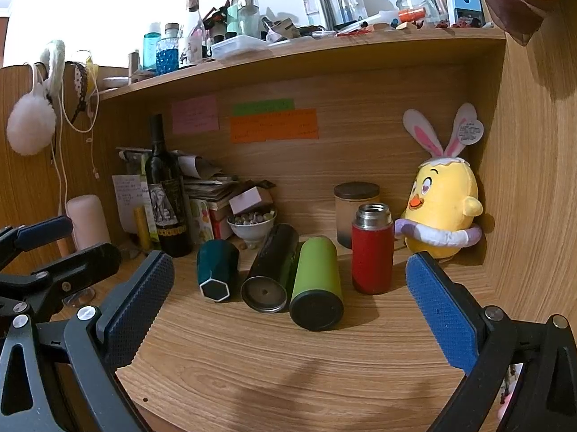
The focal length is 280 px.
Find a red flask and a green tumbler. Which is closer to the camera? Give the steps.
Red flask: at (372, 228), depth ≈ 34.7 cm
Green tumbler: at (317, 305), depth ≈ 29.8 cm
Compare the depths: 29.8 < 34.7
Closer: green tumbler
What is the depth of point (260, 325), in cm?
32.7
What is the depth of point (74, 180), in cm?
46.2
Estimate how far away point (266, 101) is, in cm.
59.5
